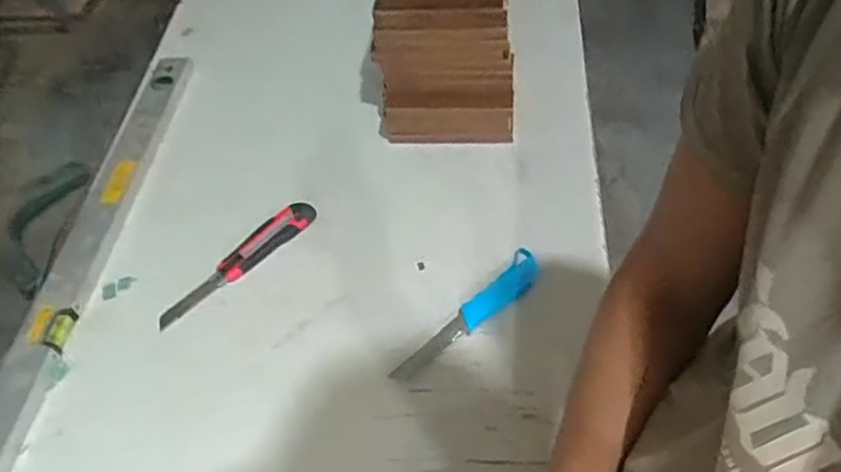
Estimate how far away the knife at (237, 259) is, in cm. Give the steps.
Opposite edges: (158, 322), (312, 205)
Real size across the view ≈ 23.7 cm
Apparent size = √((312 - 158)² + (322 - 205)²) = 193 px
Focal length ≈ 680 px
Distance from the camera = focal length · real size / apparent size = 680 · 23.7 / 193 = 83.5 cm
